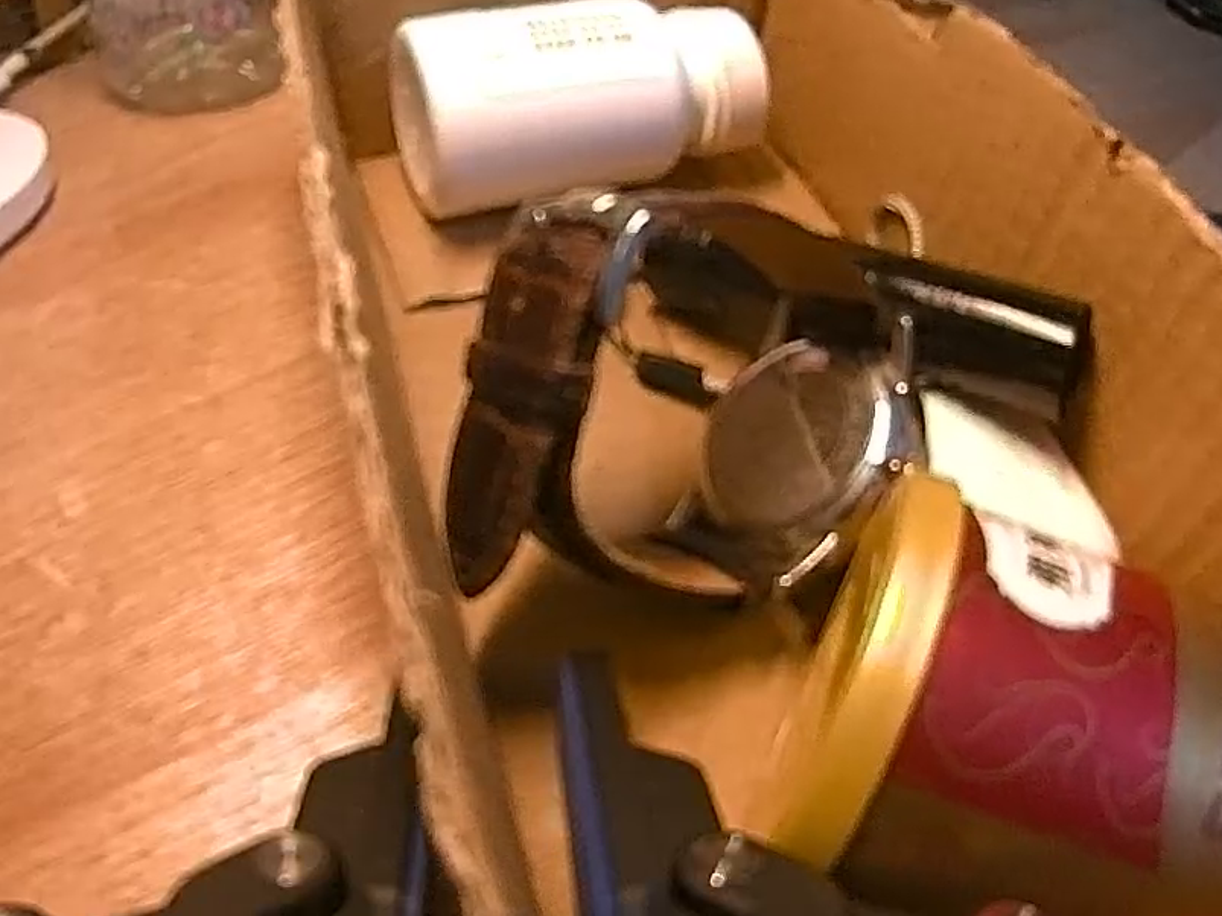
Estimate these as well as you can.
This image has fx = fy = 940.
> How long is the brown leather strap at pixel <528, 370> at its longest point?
That's around 4.6 cm.
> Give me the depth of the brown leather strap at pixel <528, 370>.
Around 10.7 cm.
